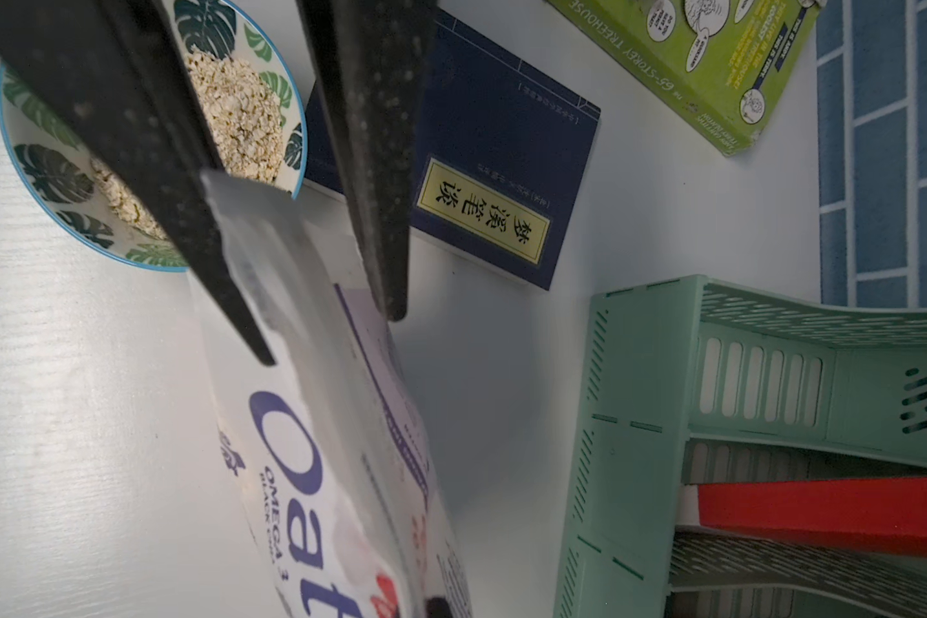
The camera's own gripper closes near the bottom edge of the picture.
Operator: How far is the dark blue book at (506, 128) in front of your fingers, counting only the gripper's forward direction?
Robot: 275 mm or so.
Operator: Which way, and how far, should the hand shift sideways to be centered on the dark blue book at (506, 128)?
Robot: It's 63 mm to the right.
